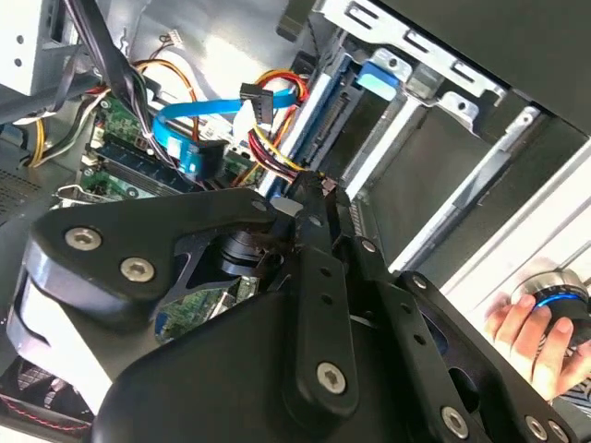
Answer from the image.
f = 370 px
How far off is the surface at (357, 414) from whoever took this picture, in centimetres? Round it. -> 7 cm
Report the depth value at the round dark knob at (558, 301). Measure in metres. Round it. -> 0.37 m
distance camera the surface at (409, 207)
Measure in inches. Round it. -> 10 in
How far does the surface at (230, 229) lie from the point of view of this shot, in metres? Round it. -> 0.10 m
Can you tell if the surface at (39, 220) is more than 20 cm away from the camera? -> No
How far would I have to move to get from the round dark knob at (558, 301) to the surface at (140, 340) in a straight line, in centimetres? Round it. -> 43 cm
